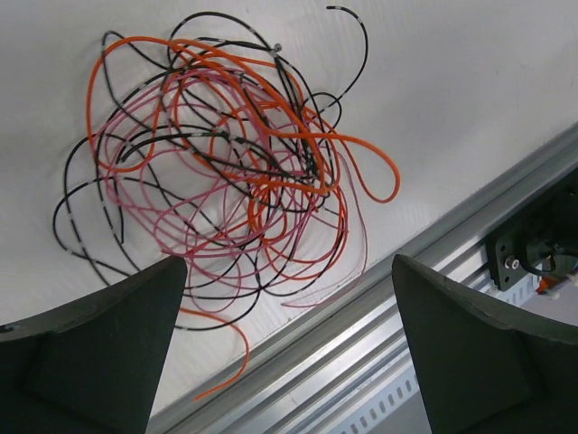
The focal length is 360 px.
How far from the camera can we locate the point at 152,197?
197 millimetres

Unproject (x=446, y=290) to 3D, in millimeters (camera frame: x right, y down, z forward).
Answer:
(48, 19, 99)

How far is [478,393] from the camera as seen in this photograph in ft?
0.263

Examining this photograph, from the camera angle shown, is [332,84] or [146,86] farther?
[332,84]

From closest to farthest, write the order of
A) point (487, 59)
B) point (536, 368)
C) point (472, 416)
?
1. point (536, 368)
2. point (472, 416)
3. point (487, 59)

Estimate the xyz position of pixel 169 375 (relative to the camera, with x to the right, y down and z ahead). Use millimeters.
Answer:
(-73, 100, 235)

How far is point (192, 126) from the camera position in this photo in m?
0.193

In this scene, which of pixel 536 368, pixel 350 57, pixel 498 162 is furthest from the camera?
pixel 498 162

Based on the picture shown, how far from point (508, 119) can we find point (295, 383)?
28.4 cm

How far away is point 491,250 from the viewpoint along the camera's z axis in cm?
32.5

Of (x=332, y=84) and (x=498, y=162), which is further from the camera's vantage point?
(x=498, y=162)

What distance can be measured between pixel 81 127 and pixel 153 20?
6.4 cm

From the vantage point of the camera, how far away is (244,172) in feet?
0.696

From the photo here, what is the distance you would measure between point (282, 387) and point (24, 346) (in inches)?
9.67

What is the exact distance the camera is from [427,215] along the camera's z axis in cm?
28.5

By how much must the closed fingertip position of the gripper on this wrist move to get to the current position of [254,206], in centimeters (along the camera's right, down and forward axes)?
(-1.4, -2.9, 7.2)

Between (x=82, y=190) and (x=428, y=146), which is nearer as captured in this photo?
(x=82, y=190)

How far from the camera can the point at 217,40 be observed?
7.27 inches

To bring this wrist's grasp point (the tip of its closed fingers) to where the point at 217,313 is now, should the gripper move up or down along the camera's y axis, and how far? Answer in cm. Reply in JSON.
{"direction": "down", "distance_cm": 4.1}

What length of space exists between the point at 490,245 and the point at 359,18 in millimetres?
236

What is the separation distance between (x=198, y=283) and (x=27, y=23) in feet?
0.505

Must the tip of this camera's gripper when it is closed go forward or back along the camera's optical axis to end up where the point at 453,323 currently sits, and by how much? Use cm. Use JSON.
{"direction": "back", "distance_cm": 5.7}

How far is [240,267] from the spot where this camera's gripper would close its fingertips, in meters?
0.085

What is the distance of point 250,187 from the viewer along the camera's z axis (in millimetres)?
217

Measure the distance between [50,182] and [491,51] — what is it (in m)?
0.309

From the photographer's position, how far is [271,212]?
22.7 cm

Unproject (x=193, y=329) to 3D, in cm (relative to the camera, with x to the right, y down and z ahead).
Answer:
(-5.6, 6.8, 23.2)
